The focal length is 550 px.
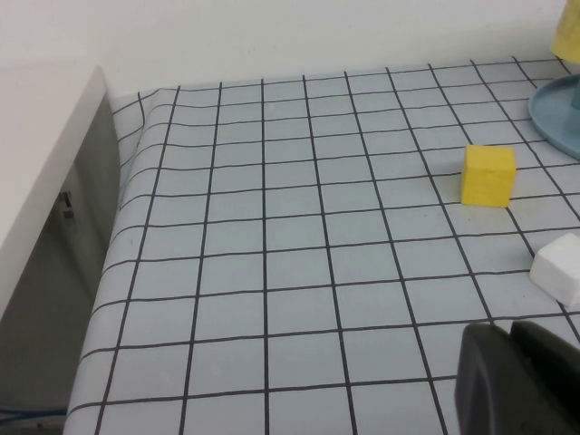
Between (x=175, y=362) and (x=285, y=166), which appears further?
(x=285, y=166)

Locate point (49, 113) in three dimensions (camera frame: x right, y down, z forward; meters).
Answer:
(-0.256, -0.116, 0.586)

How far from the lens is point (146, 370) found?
1.209 ft

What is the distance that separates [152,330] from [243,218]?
0.443 ft

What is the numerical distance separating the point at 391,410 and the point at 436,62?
0.507 meters

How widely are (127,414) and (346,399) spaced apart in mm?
136

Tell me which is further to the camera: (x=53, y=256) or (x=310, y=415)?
(x=53, y=256)

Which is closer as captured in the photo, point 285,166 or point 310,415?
point 310,415

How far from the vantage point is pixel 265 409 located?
1.119 feet

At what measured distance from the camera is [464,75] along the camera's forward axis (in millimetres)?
680

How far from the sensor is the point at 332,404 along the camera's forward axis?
340 millimetres

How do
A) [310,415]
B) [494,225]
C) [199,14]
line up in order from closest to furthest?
[310,415] → [494,225] → [199,14]

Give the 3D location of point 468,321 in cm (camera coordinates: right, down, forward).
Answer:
(12.2, 6.8, 38.4)

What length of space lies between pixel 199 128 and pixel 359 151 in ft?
0.608

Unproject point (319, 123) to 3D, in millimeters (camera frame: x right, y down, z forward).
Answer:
(30, -111, 611)

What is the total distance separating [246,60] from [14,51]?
0.280 m

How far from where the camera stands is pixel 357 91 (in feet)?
2.190

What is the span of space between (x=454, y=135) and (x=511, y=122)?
0.217 feet

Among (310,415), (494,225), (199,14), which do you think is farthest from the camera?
(199,14)

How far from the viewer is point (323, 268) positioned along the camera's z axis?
1.417 ft

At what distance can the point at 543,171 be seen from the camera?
0.515 metres

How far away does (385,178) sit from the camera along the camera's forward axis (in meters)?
0.522

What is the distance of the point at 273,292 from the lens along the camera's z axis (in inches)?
16.39
